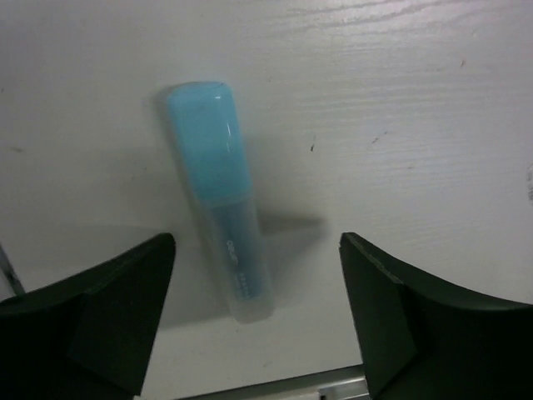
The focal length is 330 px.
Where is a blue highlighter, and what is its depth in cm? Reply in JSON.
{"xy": [202, 112], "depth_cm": 11.7}
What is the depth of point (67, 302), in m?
0.074
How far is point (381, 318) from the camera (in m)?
0.098
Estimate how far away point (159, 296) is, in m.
0.133
